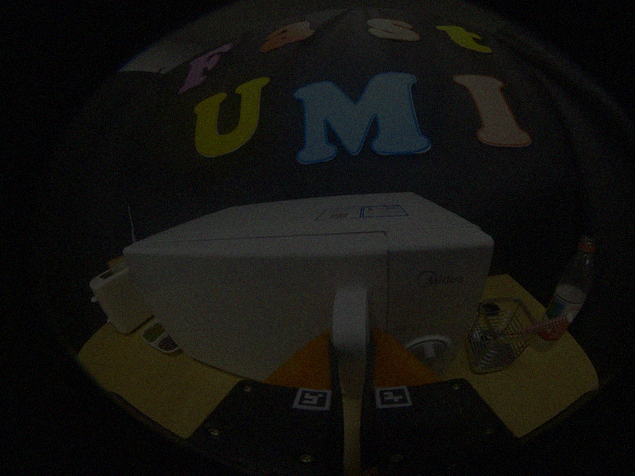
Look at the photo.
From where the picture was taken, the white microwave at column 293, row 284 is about 13.0 centimetres away.
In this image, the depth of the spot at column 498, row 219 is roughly 37.2 centimetres.
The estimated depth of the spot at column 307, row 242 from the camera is 12.9 centimetres.
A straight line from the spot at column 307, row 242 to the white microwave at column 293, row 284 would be 3.1 centimetres long.
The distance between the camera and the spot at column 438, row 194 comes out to 43.1 centimetres.
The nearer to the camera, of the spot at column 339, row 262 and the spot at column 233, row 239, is the spot at column 339, row 262.
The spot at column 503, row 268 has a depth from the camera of 38.7 centimetres.
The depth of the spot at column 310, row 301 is 13.2 centimetres.
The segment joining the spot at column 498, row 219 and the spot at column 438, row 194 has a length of 16.5 centimetres.
